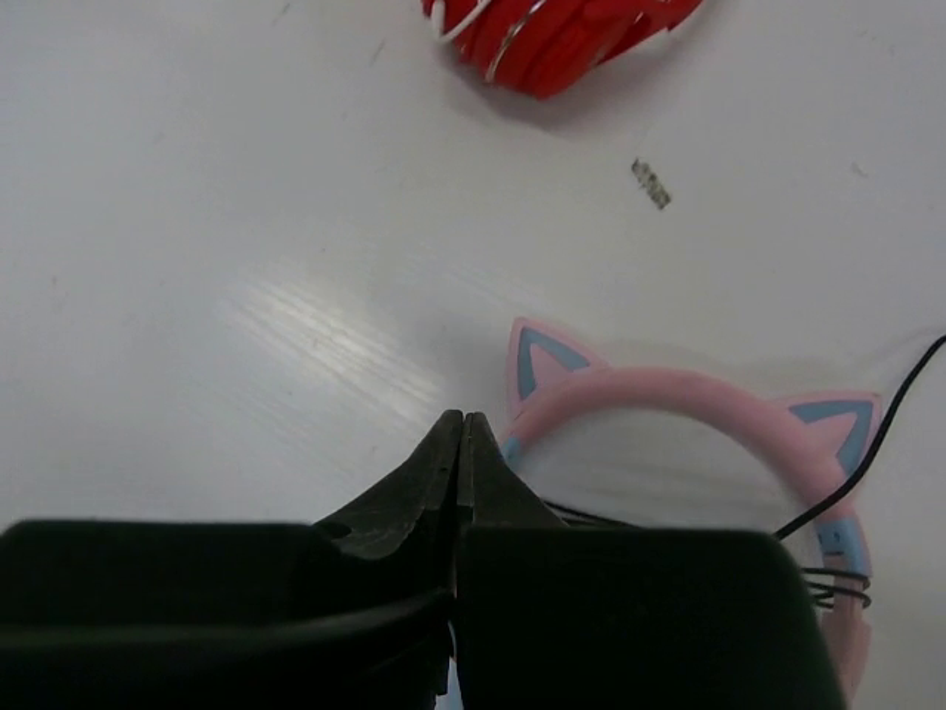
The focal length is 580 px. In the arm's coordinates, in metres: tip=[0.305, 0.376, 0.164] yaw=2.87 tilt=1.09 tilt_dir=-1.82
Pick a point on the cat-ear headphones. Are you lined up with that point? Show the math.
Cat-ear headphones: at (693, 406)
Where the gripper would land if it went straight down: (488, 453)
Gap right in the image ≈ 0.100 m
Gap up in the image ≈ 0.023 m
Image right, in the arm's axes = (cos(yaw), sin(yaw)) = (cos(2.87), sin(2.87)) = (-0.963, 0.268)
Image up, in the arm's axes = (-sin(yaw), cos(yaw)) = (-0.268, -0.963)
Move = gap right × image right + gap up × image up = 0.100 × (-0.963, 0.268) + 0.023 × (-0.268, -0.963) = (-0.102, 0.005) m
New position = tip + move = (0.305, 0.376) + (-0.102, 0.005) = (0.203, 0.381) m
Length of the move = √((-0.102)² + 0.005²) = 0.102 m
Lined up (within 0.02 m)? 0.102 ≥ 0.02, so no
